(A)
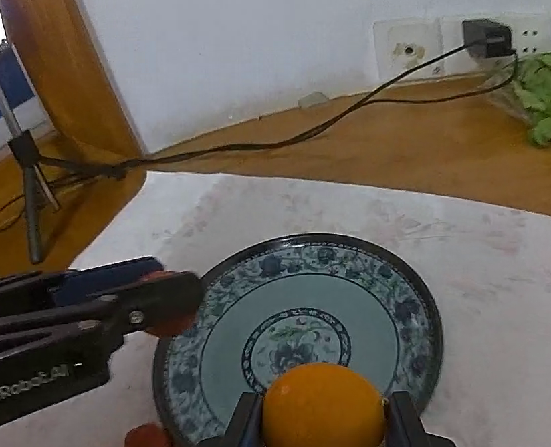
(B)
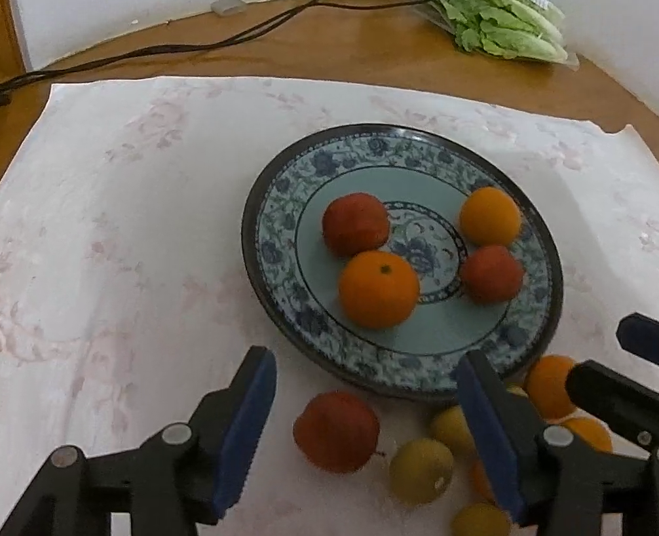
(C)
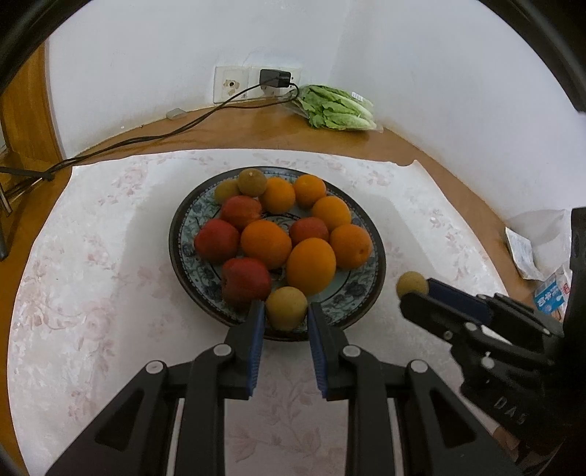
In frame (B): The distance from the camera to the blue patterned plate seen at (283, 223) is 20.7 cm.
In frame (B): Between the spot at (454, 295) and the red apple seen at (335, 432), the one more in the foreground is the red apple seen at (335, 432).
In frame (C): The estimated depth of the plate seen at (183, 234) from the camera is 16.0 cm.
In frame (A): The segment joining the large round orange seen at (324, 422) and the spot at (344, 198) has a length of 26.9 cm.
